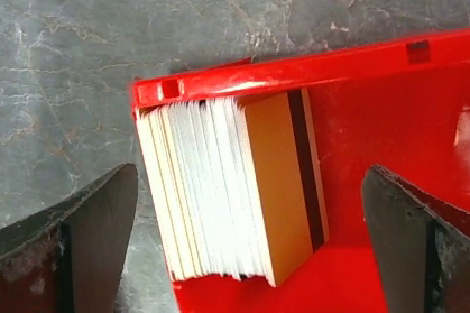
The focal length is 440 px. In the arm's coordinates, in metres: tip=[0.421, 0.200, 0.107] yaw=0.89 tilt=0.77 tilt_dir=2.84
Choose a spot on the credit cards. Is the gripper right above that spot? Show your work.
Credit cards: at (222, 187)
Where the gripper would land: (296, 132)
Error right in the picture: about -0.026 m
Error up in the picture: about -0.021 m
Picture right, in the arm's axes = (cos(yaw), sin(yaw)) = (cos(0.89), sin(0.89)) = (0.629, 0.777)
Picture up, in the arm's axes = (-sin(yaw), cos(yaw)) = (-0.777, 0.629)
Move = error right * picture right + error up * picture up = -0.026 * (0.629, 0.777) + (-0.021) * (-0.777, 0.629) = (0.000, -0.033) m
Goal = tip + move = (0.421, 0.200) + (0.000, -0.033) = (0.421, 0.167) m
Length of the move = sqrt(0.000^2 + (-0.033)^2) = 0.033 m
Lined up (within 0.02 m)? 0.033 >= 0.02, so no
